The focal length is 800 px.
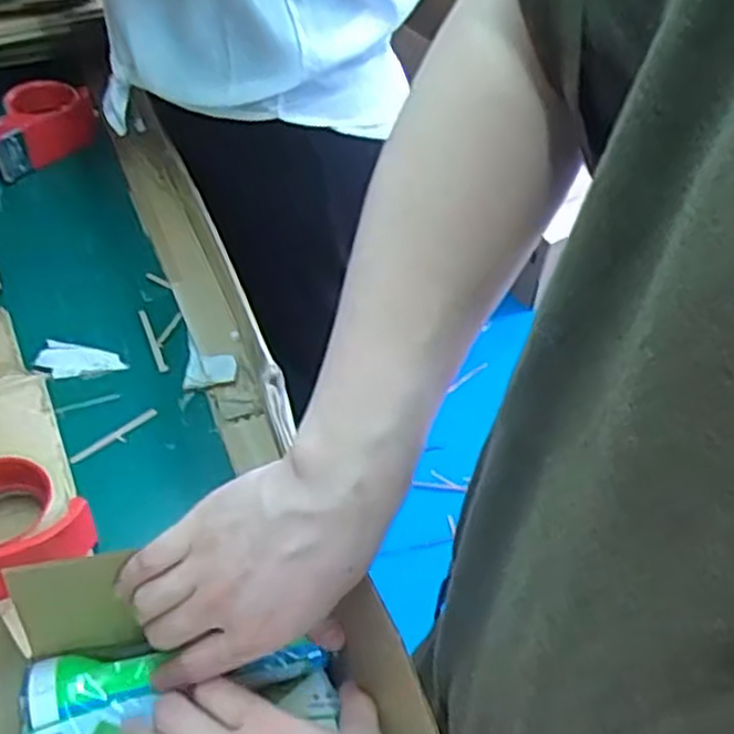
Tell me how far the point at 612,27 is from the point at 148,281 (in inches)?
24.26

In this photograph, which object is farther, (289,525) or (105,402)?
(105,402)

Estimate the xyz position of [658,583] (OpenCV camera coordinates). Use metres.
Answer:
(0.073, 0.055, 0.202)

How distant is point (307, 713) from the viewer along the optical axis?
0.42m

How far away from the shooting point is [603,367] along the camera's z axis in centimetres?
24.7

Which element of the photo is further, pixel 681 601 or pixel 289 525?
pixel 289 525

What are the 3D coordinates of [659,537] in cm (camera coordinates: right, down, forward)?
(7.4, 4.3, 20.3)

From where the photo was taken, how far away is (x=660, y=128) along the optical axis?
224 mm

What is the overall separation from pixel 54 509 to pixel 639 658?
47.1 centimetres

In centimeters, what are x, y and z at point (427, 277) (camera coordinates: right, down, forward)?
(2.5, -3.7, 33.2)

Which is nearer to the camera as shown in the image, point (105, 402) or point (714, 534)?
point (714, 534)

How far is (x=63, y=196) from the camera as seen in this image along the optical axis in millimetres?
889

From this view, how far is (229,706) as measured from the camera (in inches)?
15.08

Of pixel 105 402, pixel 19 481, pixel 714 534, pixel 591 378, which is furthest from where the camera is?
pixel 105 402

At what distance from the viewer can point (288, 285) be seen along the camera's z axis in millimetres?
907

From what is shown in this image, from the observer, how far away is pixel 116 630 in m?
0.43

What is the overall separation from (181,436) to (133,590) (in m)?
0.30

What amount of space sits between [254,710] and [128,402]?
39.3 cm

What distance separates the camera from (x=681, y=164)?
224 mm

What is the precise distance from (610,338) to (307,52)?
581 mm

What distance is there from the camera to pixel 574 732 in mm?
232

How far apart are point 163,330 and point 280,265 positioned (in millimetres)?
184

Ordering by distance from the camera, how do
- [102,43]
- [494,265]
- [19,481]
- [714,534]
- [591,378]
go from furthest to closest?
[102,43] > [19,481] > [494,265] > [591,378] > [714,534]
